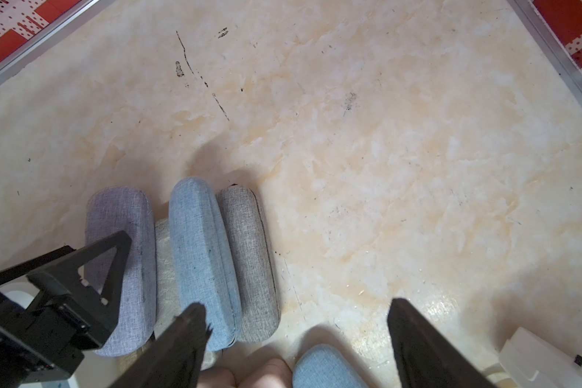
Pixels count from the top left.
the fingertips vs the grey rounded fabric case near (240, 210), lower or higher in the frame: lower
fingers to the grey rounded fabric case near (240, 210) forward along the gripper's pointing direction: 0.172 meters
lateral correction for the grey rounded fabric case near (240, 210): left
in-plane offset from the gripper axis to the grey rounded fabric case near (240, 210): left 0.063 meters; down 0.063 meters
